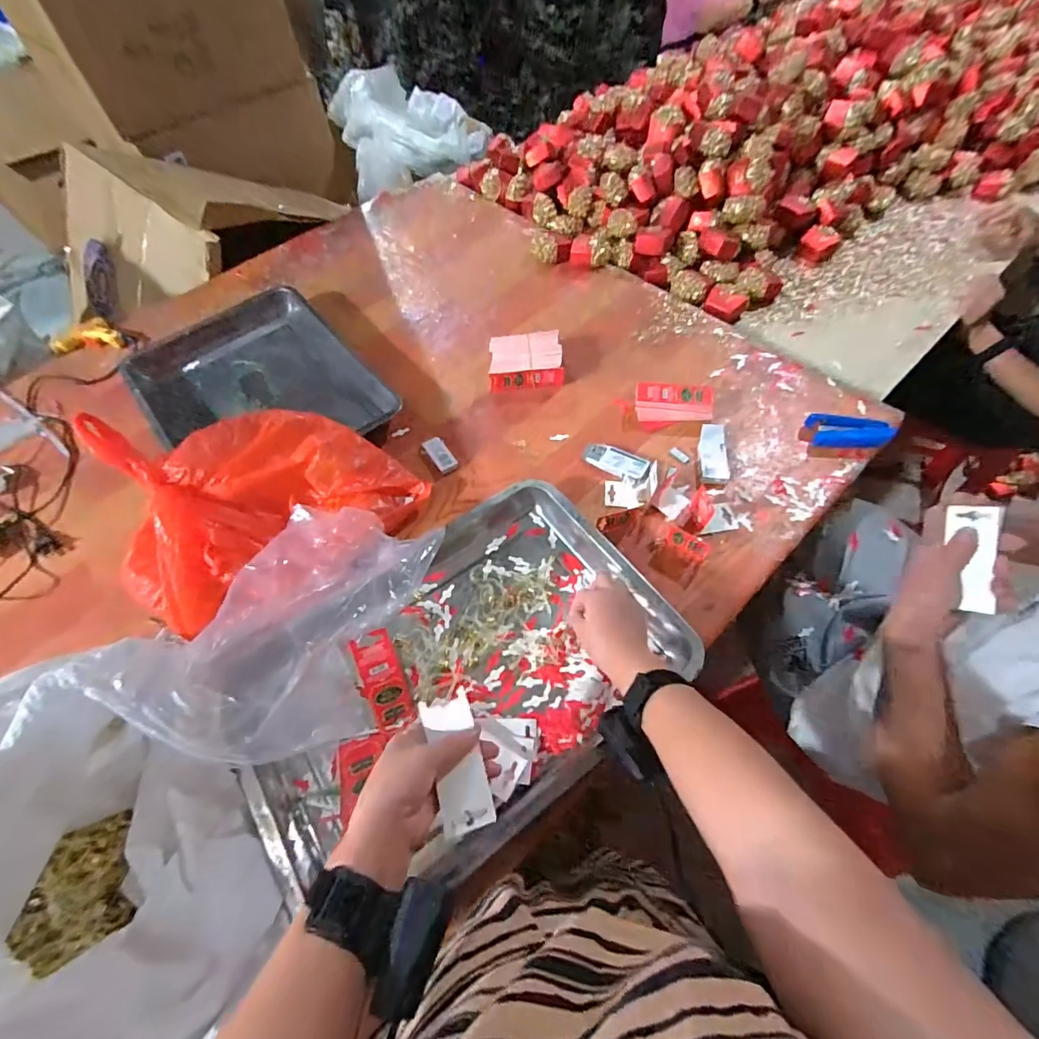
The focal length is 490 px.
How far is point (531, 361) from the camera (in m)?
0.82
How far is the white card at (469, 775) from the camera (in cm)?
43.1
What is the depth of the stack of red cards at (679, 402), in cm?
79.4
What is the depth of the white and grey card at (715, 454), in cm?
73.8
